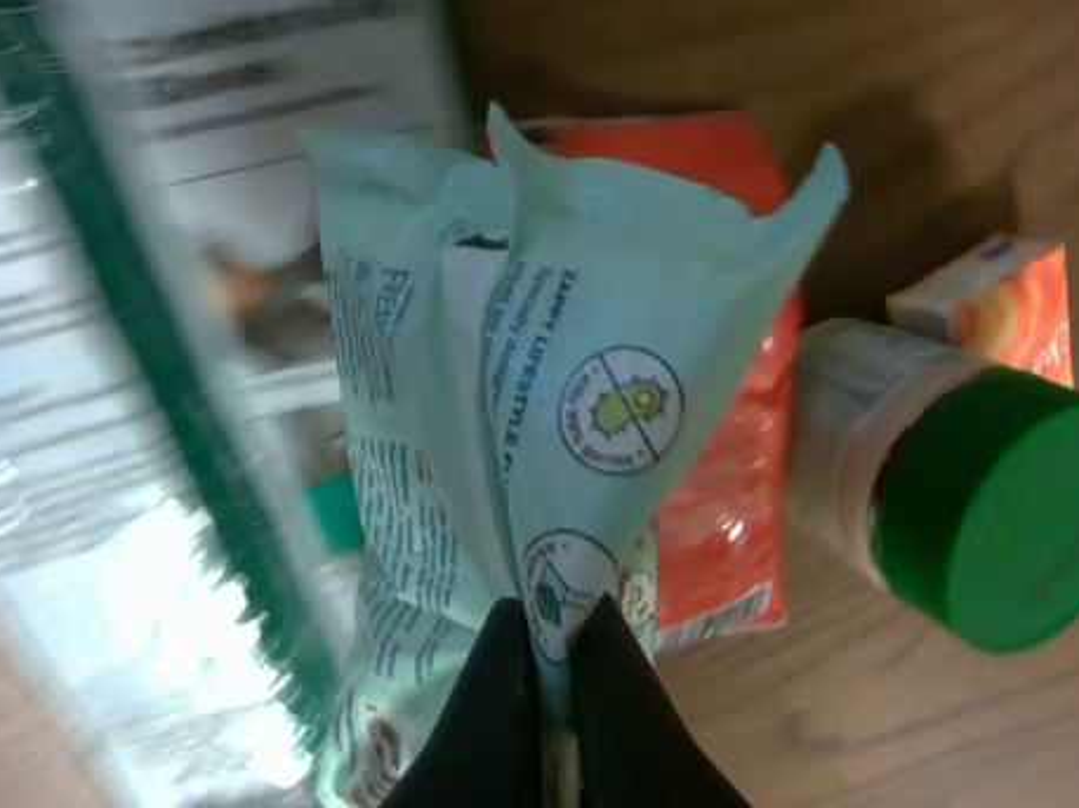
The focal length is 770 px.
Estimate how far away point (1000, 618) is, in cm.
17.7
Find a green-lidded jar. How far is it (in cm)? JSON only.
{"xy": [967, 467], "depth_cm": 17.0}
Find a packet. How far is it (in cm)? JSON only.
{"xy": [988, 305], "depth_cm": 22.8}
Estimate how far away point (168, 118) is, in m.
0.155
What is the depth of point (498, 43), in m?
0.182
